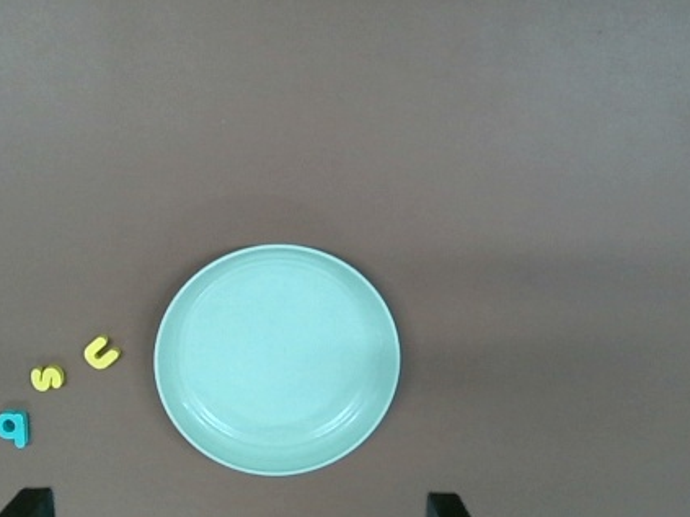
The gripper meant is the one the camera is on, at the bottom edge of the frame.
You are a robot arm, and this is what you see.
[request] Current distance from fingertips to the blue plate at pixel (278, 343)?
(a) 8.8 centimetres
(b) 17.9 centimetres
(c) 36.4 centimetres
[reply] c
